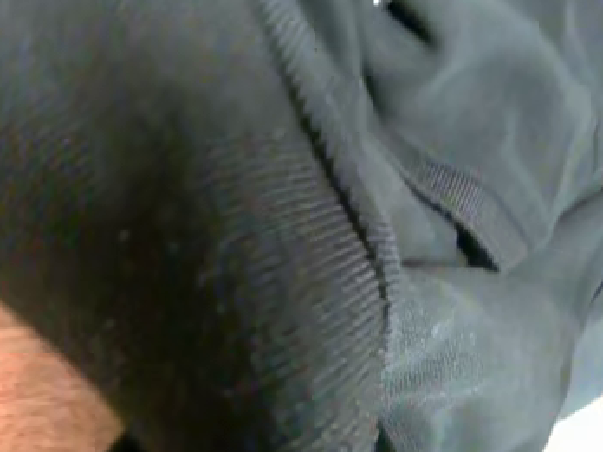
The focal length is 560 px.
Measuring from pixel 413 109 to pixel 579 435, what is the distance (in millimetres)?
213

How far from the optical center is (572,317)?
20.1cm

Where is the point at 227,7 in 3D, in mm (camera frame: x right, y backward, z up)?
(-13, -100, 39)

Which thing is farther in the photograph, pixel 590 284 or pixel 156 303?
pixel 590 284

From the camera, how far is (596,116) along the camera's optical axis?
19.6 cm

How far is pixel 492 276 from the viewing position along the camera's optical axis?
168 millimetres

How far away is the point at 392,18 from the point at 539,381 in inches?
4.85

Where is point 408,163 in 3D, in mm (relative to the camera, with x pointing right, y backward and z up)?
(28, -145, 16)

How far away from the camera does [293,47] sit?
0.11 meters

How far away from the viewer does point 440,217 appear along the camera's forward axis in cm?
15.4

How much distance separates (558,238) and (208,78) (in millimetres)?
148

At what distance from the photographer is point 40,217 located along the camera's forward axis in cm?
9.3

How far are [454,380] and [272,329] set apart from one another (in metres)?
0.09

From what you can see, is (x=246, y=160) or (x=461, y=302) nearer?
(x=246, y=160)

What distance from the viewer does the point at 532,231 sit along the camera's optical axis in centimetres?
17.4

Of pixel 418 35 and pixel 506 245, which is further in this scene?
pixel 506 245

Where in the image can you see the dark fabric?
(281,170)

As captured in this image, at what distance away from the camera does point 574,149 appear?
7.23 inches
